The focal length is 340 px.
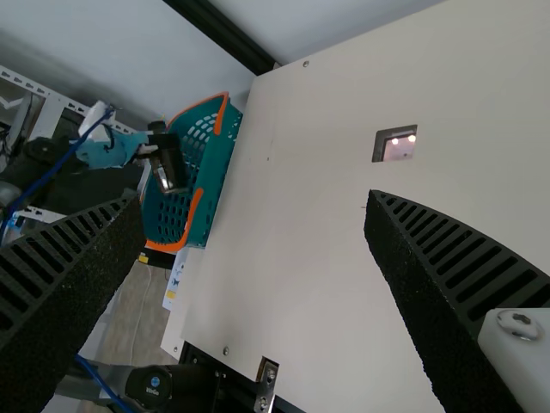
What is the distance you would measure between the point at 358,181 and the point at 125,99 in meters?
1.080

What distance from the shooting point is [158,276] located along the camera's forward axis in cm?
230.3

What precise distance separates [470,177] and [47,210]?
1.206 meters

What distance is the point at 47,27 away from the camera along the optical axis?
2.987ft

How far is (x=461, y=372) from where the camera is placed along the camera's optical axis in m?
0.067

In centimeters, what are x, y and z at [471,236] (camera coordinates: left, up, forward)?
(-4.9, -0.7, 8.3)

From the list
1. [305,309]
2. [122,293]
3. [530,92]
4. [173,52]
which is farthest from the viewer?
[122,293]

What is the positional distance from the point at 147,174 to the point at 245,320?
3.055ft

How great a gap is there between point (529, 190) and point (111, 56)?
1.066m

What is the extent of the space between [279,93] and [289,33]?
0.129 metres

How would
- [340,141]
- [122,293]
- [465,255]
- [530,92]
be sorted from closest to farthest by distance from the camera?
[465,255] → [530,92] → [340,141] → [122,293]

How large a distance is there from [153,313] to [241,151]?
1.837m

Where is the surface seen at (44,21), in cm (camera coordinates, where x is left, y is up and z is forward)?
(61.5, 49.1, 88.8)

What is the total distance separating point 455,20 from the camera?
1.533 ft

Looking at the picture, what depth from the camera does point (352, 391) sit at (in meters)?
0.407

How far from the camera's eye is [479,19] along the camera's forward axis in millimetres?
442

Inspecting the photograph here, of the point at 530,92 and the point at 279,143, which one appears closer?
the point at 530,92

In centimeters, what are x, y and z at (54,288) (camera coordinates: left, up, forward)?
(4.9, -1.8, 7.3)

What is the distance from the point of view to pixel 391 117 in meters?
0.492

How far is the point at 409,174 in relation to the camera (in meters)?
0.444

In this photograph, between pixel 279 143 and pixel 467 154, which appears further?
pixel 279 143

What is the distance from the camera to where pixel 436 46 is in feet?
1.557
